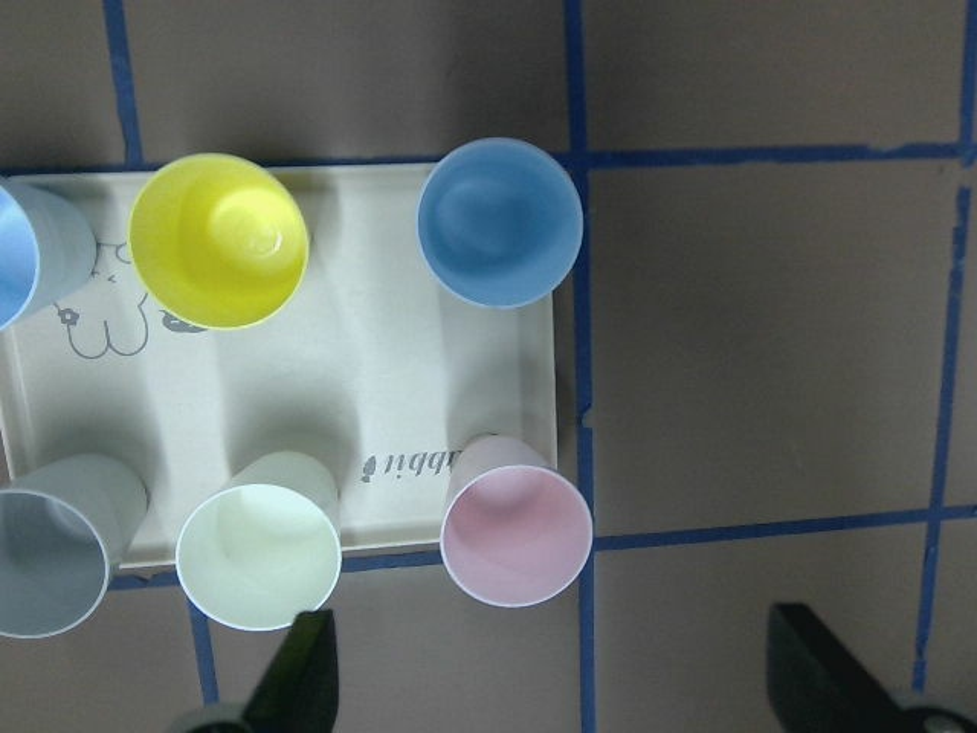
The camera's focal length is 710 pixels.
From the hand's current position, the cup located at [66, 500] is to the left.
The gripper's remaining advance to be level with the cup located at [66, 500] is 5.2 inches.
